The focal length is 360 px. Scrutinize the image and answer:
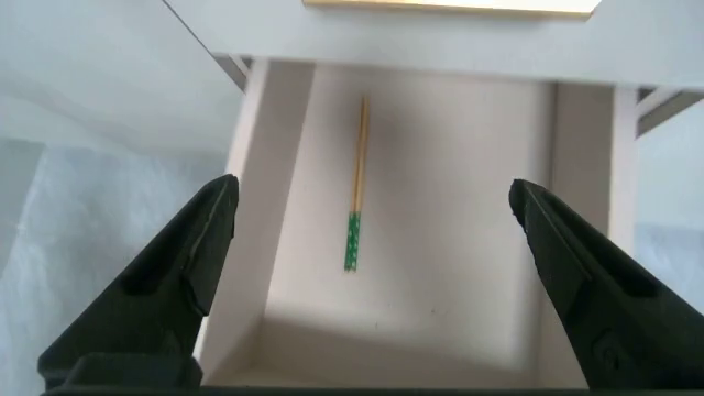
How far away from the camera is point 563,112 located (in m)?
0.440

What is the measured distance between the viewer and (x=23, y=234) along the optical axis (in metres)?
1.011

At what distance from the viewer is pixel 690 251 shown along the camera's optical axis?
2.383 feet

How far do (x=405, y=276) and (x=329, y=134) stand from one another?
21.2cm

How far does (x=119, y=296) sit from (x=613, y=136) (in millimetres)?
392

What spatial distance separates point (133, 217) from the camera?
3.236ft

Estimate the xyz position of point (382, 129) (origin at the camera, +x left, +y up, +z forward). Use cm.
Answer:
(-4.4, 9.3, 49.3)

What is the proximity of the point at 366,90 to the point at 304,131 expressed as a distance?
109 mm

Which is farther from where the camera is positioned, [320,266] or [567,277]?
[320,266]

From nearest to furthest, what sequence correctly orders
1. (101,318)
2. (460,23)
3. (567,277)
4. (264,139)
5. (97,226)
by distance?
(101,318), (567,277), (460,23), (264,139), (97,226)

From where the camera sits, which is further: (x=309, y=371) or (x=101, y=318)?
(x=309, y=371)

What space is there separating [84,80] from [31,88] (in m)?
0.133

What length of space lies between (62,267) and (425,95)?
1083 mm

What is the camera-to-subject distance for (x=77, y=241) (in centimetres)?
99.8

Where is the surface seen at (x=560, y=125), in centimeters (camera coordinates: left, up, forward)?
(-26.0, 8.8, 44.2)

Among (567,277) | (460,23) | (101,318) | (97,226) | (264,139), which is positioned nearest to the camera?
(101,318)

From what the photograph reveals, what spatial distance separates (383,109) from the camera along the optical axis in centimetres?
50.0

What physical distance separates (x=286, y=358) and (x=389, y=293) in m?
0.149

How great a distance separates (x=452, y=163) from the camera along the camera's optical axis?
46.9 centimetres

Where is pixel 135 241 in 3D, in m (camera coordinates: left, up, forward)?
(0.579, -0.120, 0.968)

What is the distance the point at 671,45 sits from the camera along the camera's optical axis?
26.8cm

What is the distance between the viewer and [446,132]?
48.1 cm

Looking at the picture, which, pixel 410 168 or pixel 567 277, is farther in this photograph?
pixel 410 168
